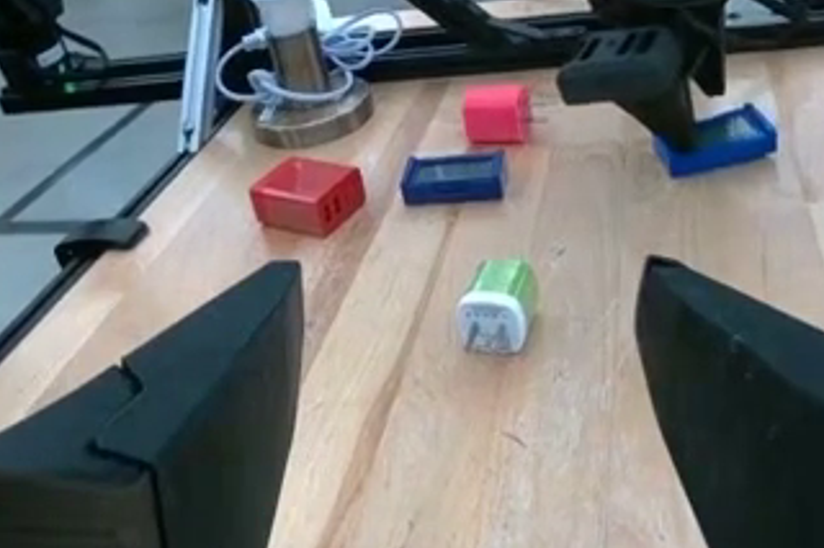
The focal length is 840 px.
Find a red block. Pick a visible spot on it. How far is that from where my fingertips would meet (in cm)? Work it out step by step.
Where the fingertips would meet: pixel (469, 295), depth ≈ 10.9 cm
Red block: pixel (312, 194), depth ≈ 49.9 cm
Ahead = object depth − fingertip depth = 49.9 − 10.9 = 39.0 cm
Right of the fingertips ≈ -5.5 cm
Down from the fingertips ≈ 0.6 cm
Distance = √(ahead² + right² + down²) = √(39.0² + (-5.5)² + 0.6²) = 39.4 cm
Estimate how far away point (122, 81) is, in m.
0.80
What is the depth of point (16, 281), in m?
2.20
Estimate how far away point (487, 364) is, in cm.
37.6
